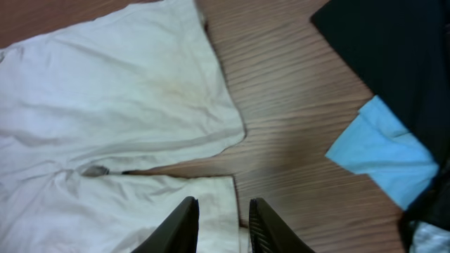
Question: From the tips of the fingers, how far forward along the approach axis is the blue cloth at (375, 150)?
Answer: 18.5 cm

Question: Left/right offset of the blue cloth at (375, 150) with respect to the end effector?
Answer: Right by 19.8 cm

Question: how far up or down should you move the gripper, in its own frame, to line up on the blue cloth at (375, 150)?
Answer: Down by 8.1 cm

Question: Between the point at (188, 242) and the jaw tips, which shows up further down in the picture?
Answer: The point at (188, 242)

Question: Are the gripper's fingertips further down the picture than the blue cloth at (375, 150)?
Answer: Yes

